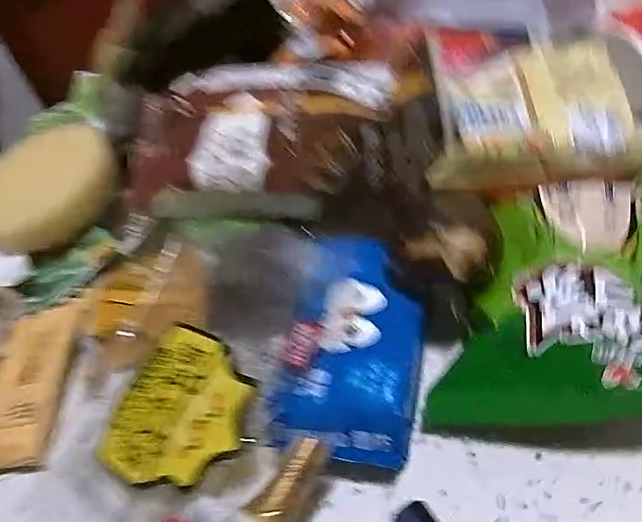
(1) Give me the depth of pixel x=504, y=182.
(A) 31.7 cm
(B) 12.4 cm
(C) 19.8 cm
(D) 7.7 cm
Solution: (C) 19.8 cm
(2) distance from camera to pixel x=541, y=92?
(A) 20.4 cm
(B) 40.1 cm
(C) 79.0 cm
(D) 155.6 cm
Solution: (A) 20.4 cm
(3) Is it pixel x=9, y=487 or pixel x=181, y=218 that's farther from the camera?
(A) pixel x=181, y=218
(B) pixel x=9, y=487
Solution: (A) pixel x=181, y=218
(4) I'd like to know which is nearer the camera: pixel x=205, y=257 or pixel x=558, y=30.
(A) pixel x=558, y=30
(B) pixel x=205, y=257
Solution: (B) pixel x=205, y=257
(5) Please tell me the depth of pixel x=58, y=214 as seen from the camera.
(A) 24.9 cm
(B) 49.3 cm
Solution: (A) 24.9 cm
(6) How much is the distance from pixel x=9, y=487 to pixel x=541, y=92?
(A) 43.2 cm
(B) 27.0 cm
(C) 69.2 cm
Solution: (B) 27.0 cm
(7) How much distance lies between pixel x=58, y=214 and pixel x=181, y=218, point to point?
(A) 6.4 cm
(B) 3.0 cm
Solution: (A) 6.4 cm
